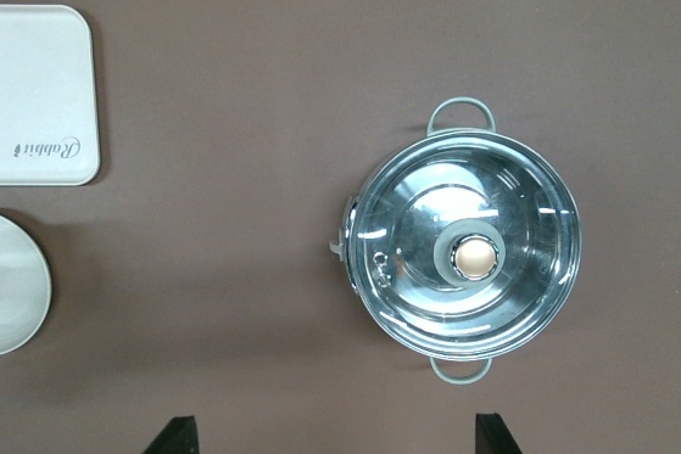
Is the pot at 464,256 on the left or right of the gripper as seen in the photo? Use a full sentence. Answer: To grasp the pot at 464,256, the jaws have to slide right.
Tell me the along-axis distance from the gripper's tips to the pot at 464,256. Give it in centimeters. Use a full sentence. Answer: Along where the gripper points, the separation between its tips and the pot at 464,256 is 27.8 cm.
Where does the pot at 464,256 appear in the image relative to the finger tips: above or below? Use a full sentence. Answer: In the image, the pot at 464,256 is above the finger tips.
